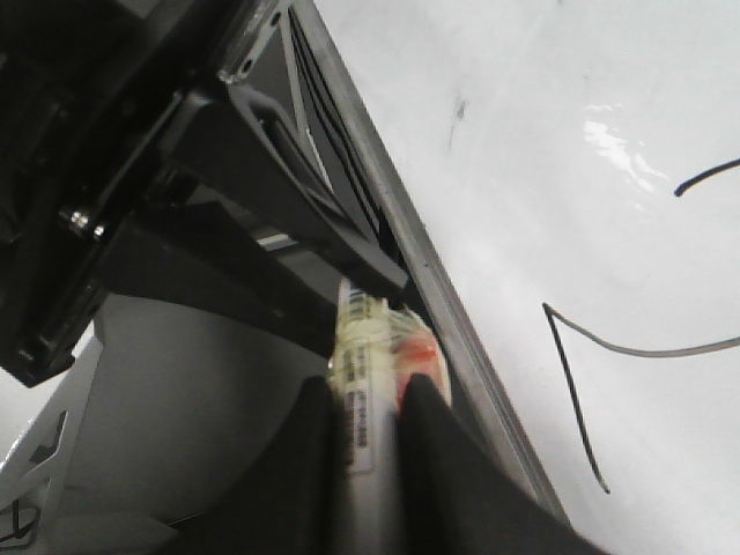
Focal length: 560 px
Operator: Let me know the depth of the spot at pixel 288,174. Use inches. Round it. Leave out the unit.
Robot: 6
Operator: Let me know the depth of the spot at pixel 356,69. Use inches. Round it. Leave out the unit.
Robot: 16
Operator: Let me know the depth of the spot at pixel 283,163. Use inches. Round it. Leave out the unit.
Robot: 6
